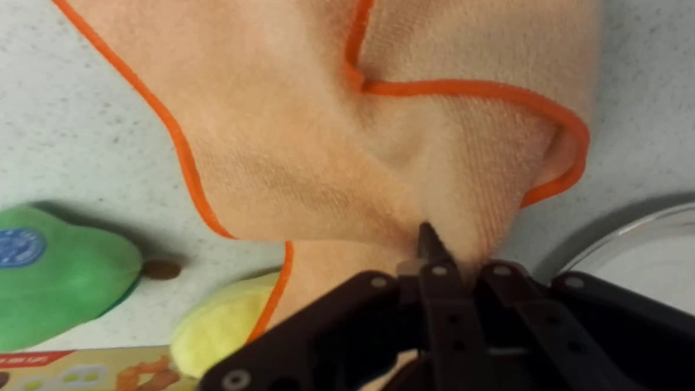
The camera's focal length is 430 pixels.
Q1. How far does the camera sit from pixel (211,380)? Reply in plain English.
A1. The camera sees pixel (211,380) at a depth of 0.086 m.

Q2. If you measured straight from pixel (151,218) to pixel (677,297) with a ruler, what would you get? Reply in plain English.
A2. A straight line from pixel (151,218) to pixel (677,297) would be 0.311 m long.

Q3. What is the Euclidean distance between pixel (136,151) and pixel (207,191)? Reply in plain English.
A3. In the real scene, pixel (136,151) and pixel (207,191) are separated by 0.049 m, point to point.

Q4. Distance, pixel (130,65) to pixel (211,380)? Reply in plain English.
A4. The direct distance between pixel (130,65) and pixel (211,380) works out to 0.142 m.

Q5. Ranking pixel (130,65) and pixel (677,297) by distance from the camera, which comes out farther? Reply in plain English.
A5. Checking pixel (130,65) against pixel (677,297), the farther from the camera turns out to be pixel (677,297).

